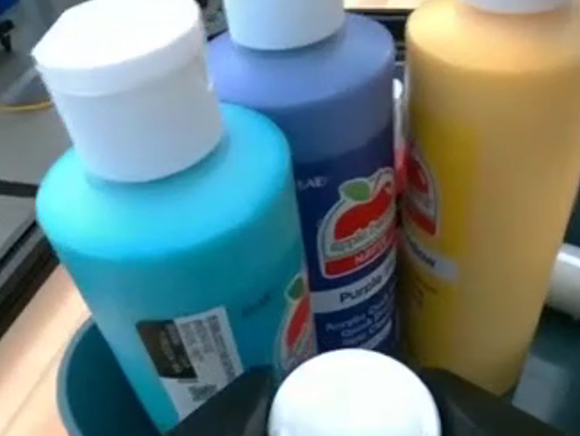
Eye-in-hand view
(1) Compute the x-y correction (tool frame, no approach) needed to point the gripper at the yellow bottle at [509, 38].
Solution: right 3.7 cm; up 6.6 cm
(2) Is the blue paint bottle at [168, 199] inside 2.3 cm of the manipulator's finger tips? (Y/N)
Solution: N
